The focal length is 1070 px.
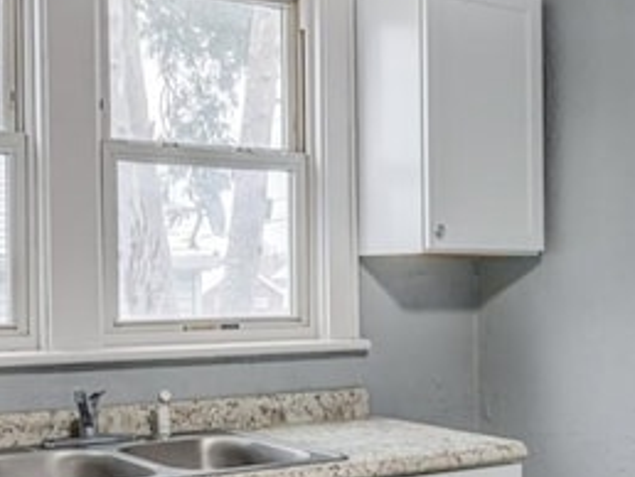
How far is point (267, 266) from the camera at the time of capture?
10.3ft

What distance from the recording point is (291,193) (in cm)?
319

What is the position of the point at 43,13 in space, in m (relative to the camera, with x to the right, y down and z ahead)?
(-0.69, -0.56, 2.68)

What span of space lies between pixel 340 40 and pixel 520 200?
0.71 m

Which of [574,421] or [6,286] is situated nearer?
[6,286]

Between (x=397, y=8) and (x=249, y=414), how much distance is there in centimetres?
122

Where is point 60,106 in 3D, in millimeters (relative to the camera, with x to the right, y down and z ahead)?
(-652, -333, 2695)

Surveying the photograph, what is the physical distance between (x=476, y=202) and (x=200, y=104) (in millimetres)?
832

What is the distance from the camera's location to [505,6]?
10.5 feet

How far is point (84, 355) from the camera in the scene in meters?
2.68

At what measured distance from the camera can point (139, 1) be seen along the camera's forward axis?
2.94 metres

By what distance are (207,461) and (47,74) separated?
107cm

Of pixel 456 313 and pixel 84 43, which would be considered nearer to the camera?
pixel 84 43

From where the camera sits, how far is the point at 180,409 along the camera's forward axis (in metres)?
2.83

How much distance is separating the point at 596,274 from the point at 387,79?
0.82 metres

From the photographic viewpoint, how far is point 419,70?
303cm

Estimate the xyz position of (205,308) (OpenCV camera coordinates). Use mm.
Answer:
(-318, 199, 3003)

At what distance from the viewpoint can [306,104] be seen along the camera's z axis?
3223 millimetres

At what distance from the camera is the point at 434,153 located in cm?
302

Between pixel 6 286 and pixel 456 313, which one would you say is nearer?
pixel 6 286

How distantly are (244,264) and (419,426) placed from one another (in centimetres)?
68
